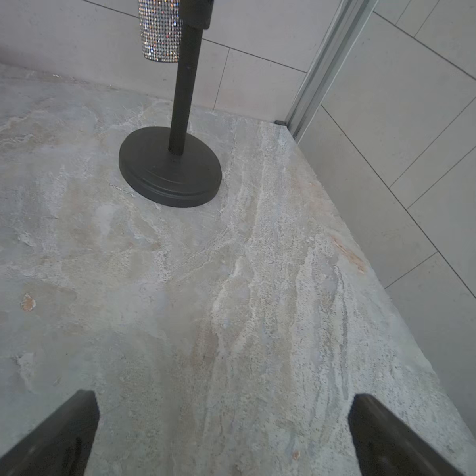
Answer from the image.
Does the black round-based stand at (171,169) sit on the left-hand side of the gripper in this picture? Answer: yes
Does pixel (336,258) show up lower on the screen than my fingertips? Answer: No.
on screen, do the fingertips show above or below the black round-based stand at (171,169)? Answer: Below.
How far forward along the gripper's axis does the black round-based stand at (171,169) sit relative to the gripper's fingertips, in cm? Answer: Approximately 22.1 centimetres.
